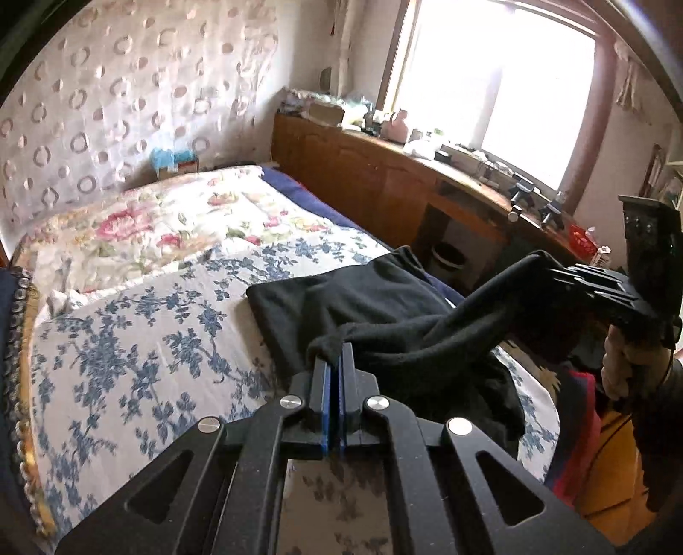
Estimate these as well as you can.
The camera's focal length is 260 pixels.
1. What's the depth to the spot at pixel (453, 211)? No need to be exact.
1.16 meters
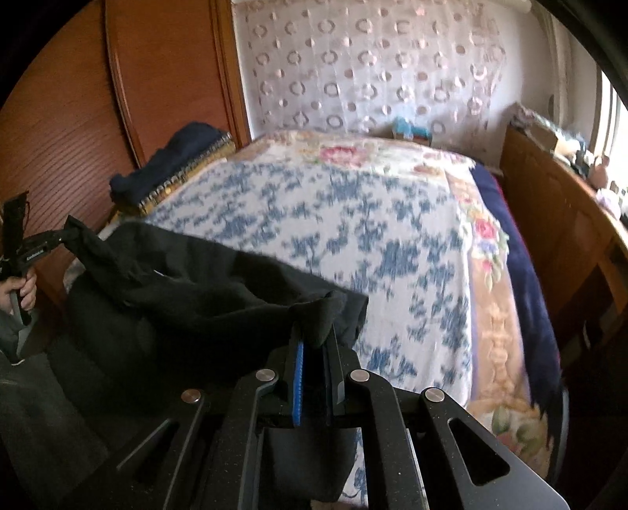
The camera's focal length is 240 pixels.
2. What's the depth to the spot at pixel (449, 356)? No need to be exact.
0.19 meters
